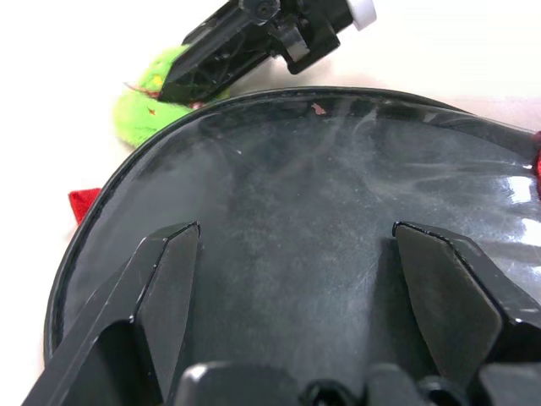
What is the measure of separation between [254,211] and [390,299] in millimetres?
52

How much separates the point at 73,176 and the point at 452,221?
16.5 cm

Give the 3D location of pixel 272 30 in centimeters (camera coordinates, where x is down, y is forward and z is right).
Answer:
(-7.9, 15.0, 0.1)

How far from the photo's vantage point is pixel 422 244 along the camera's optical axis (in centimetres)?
8.9

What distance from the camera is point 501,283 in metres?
0.06

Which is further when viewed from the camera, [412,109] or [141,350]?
[412,109]

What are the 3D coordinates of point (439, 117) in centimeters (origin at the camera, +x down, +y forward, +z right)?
(-3.7, 13.8, 7.1)

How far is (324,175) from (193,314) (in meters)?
0.07

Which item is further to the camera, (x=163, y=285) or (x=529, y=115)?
(x=529, y=115)

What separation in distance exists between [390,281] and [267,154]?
6.8cm

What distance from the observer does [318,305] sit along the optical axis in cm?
9.7

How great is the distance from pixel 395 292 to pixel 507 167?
70 mm

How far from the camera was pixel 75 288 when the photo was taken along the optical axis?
0.335 feet

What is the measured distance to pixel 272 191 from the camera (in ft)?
0.41

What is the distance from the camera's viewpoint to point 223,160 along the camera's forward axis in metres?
0.14

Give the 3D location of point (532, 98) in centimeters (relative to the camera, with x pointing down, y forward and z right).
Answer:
(-5.4, 16.4, 13.1)

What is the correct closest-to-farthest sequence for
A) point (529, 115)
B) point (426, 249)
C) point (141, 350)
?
1. point (141, 350)
2. point (426, 249)
3. point (529, 115)

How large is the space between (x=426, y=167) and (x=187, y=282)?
97 mm

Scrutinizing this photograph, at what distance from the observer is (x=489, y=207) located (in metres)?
0.11

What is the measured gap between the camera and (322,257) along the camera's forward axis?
4.16 inches

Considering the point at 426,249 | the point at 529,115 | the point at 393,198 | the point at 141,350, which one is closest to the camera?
the point at 141,350

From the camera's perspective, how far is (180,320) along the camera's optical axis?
3.26 inches

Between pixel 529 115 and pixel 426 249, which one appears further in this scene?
pixel 529 115
